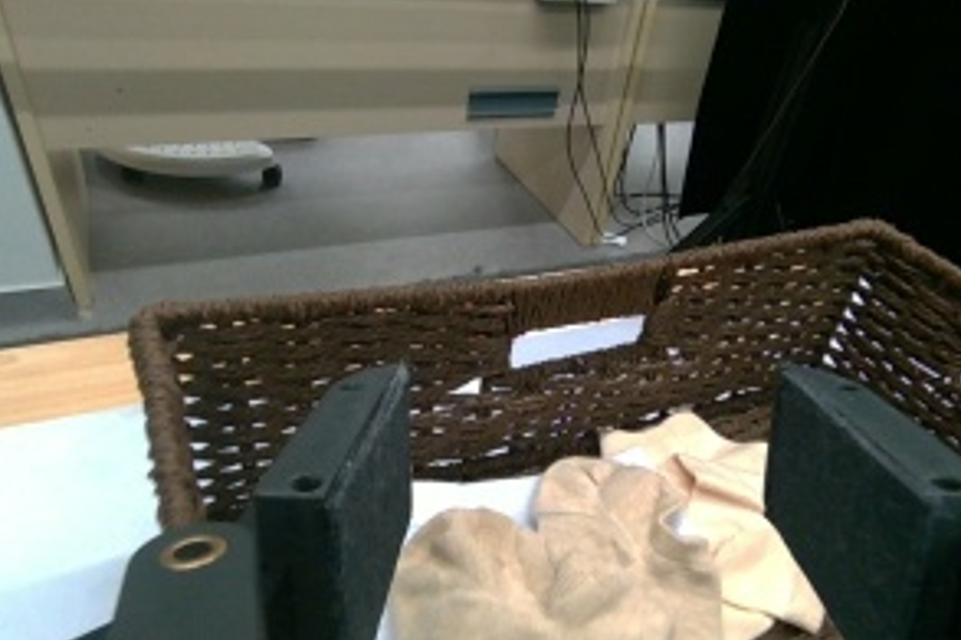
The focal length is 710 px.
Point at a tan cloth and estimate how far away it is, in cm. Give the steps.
Pixel: (710, 467)
Edges: (668, 422), (793, 623)
Apparent size = sqrt((793 - 668)**2 + (623 - 422)**2) = 237 px
Physical size ~ 12.4 cm
Depth = focal length * physical size / apparent size = 710 * 12.4 / 237 = 37.1 cm
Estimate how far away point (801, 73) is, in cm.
136.4
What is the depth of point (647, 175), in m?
1.909
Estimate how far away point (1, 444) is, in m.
0.360
